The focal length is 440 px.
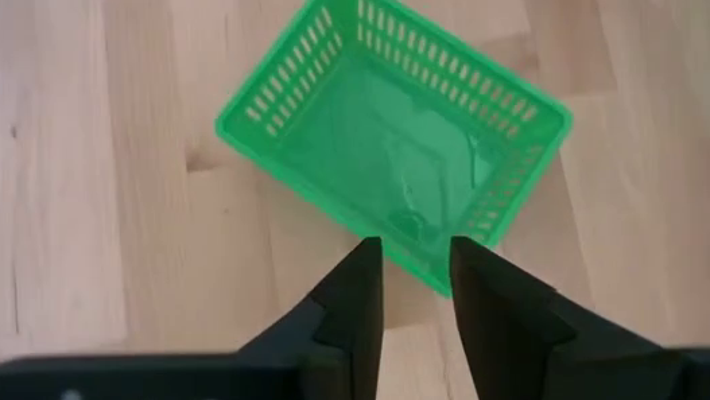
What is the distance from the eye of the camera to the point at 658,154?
0.264 metres

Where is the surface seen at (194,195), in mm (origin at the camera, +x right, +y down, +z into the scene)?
(-103, -3, 288)

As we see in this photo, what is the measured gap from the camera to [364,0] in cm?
23.6

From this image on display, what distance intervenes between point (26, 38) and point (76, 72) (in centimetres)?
4.3

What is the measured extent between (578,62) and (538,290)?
0.827ft

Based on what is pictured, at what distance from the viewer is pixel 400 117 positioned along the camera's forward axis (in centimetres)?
27.8

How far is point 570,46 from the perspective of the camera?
276 millimetres

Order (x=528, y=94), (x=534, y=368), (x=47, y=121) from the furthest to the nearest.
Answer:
(x=47, y=121) > (x=528, y=94) > (x=534, y=368)

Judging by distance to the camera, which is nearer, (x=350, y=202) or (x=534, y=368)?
(x=534, y=368)

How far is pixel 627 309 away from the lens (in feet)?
0.851

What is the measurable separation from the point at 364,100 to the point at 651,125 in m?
0.185

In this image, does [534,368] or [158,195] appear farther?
[158,195]

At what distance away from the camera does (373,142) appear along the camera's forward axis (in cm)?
27.8

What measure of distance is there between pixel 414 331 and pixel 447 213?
77 millimetres

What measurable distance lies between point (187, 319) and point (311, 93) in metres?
0.162

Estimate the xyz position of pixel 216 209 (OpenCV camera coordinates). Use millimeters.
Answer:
(-89, 6, 286)

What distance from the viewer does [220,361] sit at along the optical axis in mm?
35

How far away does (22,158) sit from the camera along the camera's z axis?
295 mm

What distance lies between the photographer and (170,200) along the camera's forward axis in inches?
11.40

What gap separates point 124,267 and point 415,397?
0.201 metres

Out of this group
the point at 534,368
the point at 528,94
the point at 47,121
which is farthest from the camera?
the point at 47,121

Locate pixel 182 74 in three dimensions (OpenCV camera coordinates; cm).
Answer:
(-11.4, -8.4, 29.4)
